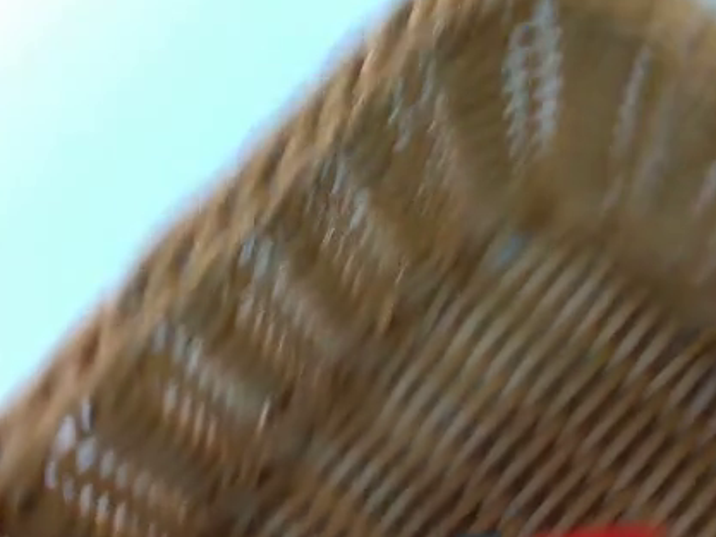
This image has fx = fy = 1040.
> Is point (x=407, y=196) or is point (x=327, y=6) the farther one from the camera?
point (x=327, y=6)
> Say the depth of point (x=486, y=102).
23.0 centimetres
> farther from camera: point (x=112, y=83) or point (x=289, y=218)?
point (x=112, y=83)
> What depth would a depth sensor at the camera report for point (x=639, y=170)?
23.1 centimetres
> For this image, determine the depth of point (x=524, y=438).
24.2 centimetres
